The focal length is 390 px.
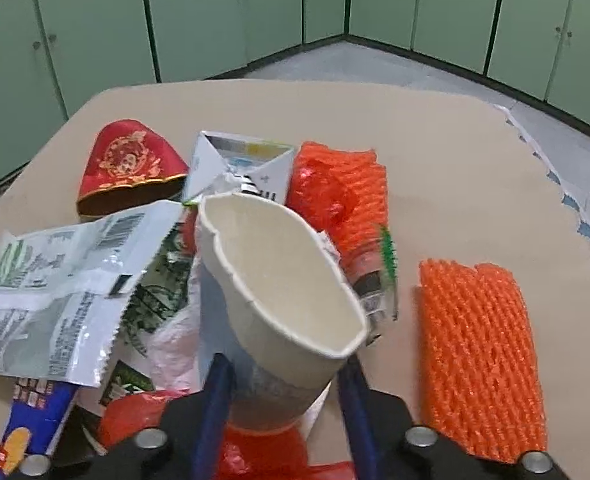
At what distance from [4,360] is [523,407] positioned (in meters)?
0.259

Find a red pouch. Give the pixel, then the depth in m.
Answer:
(128, 163), 0.297 m

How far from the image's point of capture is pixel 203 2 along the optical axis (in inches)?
55.94

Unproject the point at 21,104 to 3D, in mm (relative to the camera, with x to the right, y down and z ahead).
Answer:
(-948, -489, 1068)

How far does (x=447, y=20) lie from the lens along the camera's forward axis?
1.772m

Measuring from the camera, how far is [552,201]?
30.1 cm

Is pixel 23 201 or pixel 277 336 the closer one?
pixel 277 336

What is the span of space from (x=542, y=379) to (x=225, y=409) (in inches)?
7.63

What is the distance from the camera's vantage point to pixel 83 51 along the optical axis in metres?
1.157

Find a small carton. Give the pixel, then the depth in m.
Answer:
(240, 163), 0.175 m

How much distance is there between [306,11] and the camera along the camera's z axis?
1898 millimetres

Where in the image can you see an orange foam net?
(370, 197)

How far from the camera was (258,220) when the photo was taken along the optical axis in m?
0.129

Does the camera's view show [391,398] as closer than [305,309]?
Yes

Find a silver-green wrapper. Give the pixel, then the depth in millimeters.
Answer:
[54,300], 171 millimeters

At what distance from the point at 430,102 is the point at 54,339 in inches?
17.59

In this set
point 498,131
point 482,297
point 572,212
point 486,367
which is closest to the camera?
point 486,367

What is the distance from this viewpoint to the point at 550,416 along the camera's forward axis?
0.559ft

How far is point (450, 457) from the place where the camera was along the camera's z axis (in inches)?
2.61

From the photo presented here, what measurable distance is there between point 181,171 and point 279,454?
0.227 meters

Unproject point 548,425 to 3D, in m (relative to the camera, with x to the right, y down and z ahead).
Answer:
(0.143, 0.101, 0.167)
